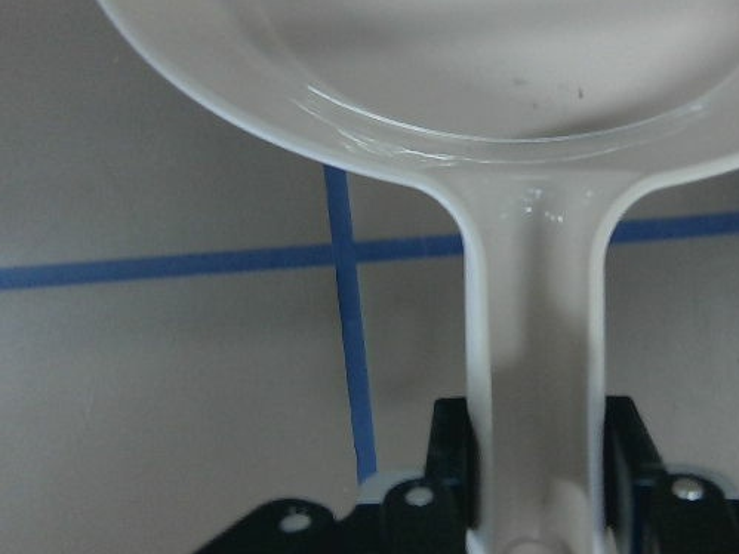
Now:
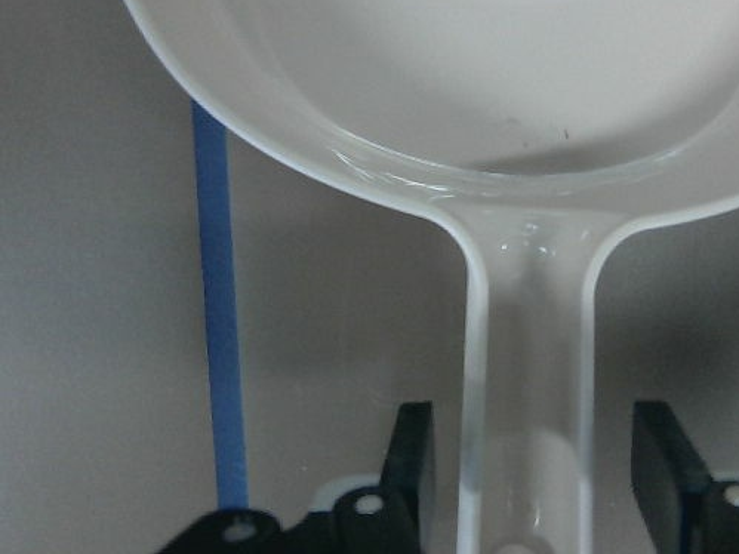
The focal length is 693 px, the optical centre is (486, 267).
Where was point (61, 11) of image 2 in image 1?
out of view
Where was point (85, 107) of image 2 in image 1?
out of view
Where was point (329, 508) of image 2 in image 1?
on the gripper
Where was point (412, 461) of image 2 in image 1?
on the gripper
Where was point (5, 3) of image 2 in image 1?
out of view
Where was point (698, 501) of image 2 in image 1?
on the gripper
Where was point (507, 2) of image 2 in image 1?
out of view
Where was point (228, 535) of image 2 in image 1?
on the gripper
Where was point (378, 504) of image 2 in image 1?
on the gripper
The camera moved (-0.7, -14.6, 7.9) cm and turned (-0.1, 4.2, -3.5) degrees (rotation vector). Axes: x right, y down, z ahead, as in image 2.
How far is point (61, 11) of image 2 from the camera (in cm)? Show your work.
Same point in image 1: out of view, so can't triangulate
Depth by eye ≈ 21.4 cm
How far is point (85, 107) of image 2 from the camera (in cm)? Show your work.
Same point in image 1: out of view, so can't triangulate
Depth by eye ≈ 21.8 cm
